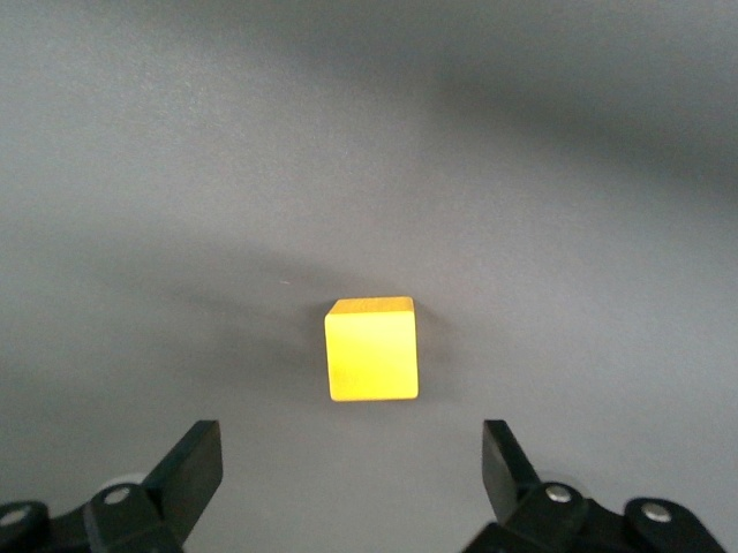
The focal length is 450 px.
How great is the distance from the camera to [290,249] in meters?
0.295

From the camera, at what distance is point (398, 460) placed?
0.307 meters

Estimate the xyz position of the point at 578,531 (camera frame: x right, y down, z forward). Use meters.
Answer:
(0.044, 0.054, 0.094)

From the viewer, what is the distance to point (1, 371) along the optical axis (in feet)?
1.037

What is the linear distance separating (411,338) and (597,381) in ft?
0.465

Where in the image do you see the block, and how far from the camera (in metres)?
(371,349), 0.245 metres

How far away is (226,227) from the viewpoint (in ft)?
0.969

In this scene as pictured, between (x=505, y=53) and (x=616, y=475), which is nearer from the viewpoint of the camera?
(x=505, y=53)

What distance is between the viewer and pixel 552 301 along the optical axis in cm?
28.9

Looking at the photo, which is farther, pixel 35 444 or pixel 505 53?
pixel 35 444

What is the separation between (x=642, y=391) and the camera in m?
0.292

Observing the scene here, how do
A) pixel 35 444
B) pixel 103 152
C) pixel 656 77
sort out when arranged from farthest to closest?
1. pixel 35 444
2. pixel 103 152
3. pixel 656 77

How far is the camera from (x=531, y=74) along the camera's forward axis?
275mm

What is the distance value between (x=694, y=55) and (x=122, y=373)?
0.425 meters

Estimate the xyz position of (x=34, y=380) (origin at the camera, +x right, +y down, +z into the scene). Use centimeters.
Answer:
(-24.2, 7.3, 31.5)

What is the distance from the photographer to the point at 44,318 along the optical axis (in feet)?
1.016

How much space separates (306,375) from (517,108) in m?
0.220

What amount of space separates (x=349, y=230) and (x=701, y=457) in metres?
0.279
